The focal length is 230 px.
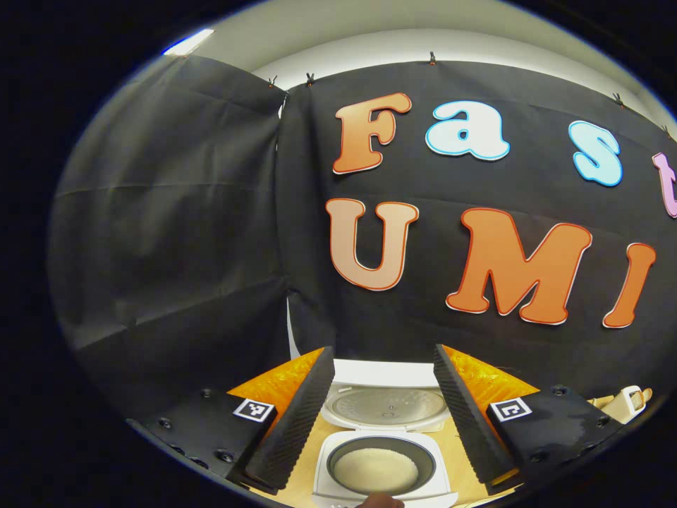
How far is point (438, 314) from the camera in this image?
0.563 m

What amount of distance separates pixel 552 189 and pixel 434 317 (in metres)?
0.509

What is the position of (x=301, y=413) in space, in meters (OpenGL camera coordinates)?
(-0.022, -0.083, -0.080)

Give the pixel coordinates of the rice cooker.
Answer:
[384,462]

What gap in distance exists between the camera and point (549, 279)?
35.2cm

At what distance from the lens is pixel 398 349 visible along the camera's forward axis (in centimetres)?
68.2

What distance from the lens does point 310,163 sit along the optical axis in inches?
31.46

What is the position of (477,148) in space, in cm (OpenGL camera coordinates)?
(33.4, 30.8, -42.9)

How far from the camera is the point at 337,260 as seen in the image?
29.92 inches

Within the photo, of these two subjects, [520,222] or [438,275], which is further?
[438,275]

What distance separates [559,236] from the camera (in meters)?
0.323

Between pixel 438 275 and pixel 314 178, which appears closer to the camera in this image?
pixel 438 275

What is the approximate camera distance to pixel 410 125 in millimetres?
535

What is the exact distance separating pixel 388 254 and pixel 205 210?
1.926 ft

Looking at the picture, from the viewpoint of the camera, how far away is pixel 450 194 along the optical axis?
0.492 metres

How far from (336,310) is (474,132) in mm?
836

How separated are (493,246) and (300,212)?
664 millimetres

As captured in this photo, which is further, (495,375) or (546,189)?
(546,189)
